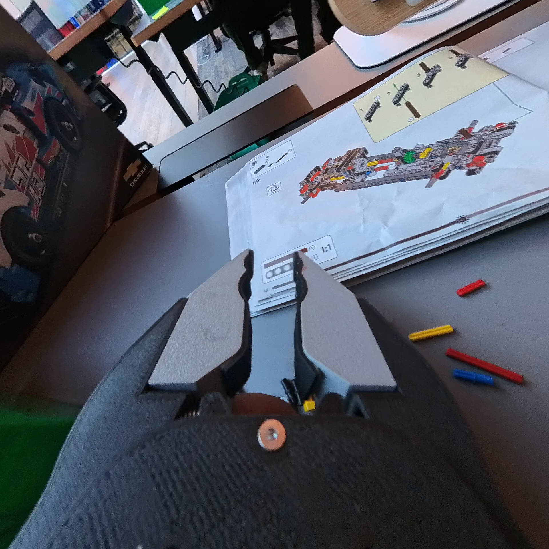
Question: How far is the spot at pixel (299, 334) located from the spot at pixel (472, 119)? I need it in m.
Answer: Around 0.227 m

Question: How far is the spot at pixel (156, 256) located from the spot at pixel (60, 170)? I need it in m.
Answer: Around 0.176 m

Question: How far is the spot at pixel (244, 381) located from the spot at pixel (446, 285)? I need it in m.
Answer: Around 0.144 m

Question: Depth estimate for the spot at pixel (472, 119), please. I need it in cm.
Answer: Around 18.0 cm

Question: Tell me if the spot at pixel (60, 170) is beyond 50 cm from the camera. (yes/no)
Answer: No

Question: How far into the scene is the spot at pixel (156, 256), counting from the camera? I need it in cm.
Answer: Around 27.9 cm

